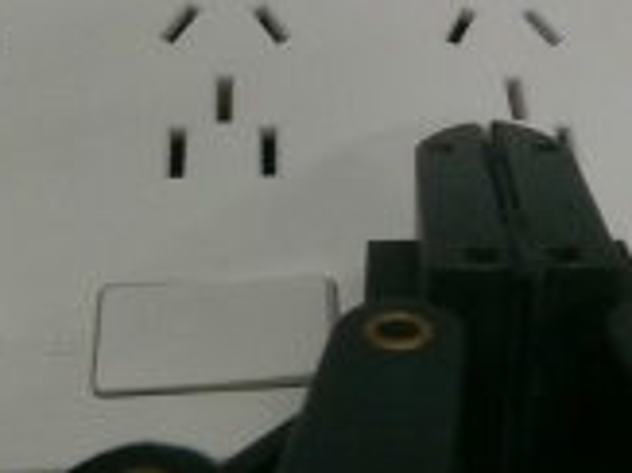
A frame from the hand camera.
(1) Could you estimate how far the strip seen at 63,188 is from the camera? Tell me briefly.
Solution: Around 117 millimeters.
(2) As seen in the photo, which lies farther from the camera: the surface at 602,331 or the surface at 366,188? Tell me briefly.
Solution: The surface at 366,188 is the more distant one.
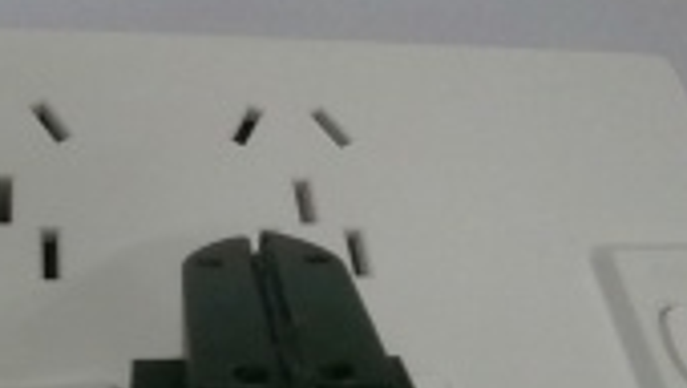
(3) Could you estimate how far the surface at 94,131 is from the camera? Tell me briefly.
Solution: Around 129 millimeters.
(4) As seen in the photo, which lies farther from the camera: the surface at 276,54 or the surface at 672,6? Tell me briefly.
Solution: The surface at 672,6 is the more distant one.
